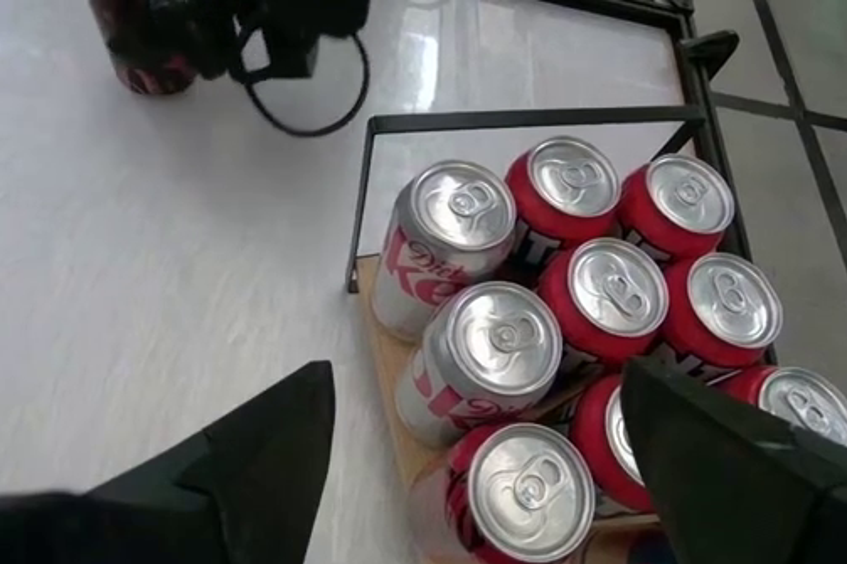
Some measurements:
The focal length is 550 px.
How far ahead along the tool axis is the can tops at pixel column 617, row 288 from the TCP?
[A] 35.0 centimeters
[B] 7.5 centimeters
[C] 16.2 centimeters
[C]

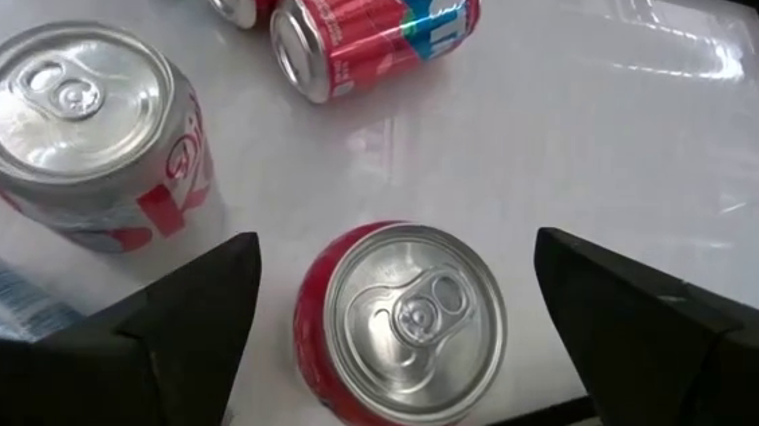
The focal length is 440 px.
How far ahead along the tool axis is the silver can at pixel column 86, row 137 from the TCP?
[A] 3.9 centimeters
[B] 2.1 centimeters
[B]

